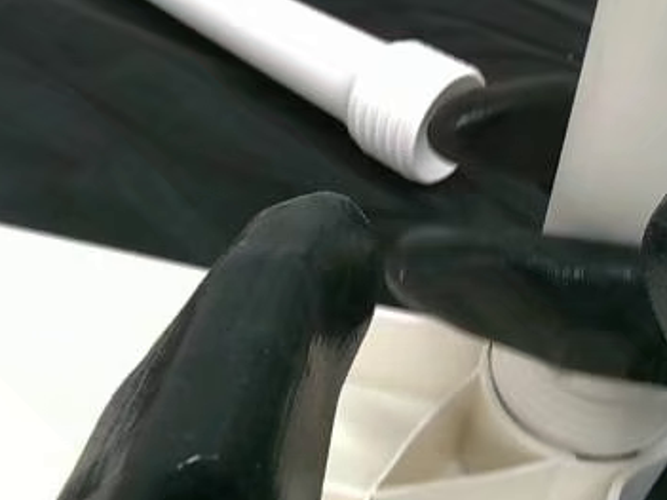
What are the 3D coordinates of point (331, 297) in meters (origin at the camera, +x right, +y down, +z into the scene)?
(0.000, 0.005, 0.079)

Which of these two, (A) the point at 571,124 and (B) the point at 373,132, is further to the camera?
(B) the point at 373,132

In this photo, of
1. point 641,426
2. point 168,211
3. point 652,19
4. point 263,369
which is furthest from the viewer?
point 168,211

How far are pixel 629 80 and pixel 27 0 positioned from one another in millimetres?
365

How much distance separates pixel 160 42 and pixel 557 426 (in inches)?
11.31

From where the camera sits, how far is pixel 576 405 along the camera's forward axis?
0.166m

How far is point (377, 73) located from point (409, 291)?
17.5 centimetres

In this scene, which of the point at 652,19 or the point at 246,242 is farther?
the point at 652,19

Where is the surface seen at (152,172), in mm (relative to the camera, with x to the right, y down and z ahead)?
(-71, -31, 317)

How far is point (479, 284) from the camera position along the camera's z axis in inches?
5.44

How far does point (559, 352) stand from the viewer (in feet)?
0.468

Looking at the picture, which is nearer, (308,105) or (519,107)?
(519,107)

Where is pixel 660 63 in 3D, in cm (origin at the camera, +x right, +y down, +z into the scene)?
(5.2, -2.9, 11.6)

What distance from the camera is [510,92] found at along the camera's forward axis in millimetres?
183

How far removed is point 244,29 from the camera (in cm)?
35.1

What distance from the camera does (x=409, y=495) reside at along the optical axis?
0.177m

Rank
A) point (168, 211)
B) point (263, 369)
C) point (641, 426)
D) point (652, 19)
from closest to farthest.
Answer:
point (263, 369)
point (652, 19)
point (641, 426)
point (168, 211)

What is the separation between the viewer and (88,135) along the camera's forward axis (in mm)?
334

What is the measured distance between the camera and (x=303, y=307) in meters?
0.072

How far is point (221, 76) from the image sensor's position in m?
0.365

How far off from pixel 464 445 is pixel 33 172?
0.677 ft

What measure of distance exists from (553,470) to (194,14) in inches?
11.18
